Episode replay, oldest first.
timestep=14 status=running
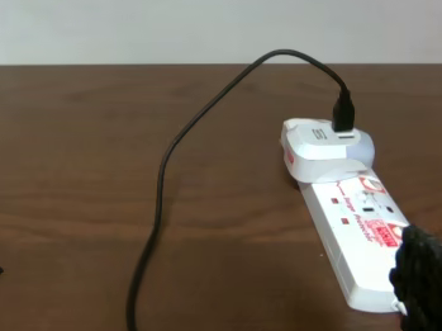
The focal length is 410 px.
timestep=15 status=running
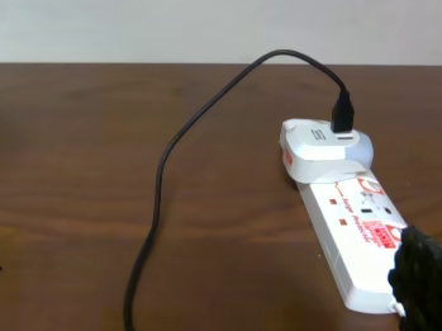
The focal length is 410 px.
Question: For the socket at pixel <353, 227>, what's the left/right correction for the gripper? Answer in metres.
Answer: 0.13 m right

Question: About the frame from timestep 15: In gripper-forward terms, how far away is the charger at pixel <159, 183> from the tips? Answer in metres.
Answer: 0.25 m

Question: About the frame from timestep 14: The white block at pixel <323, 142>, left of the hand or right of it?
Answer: right

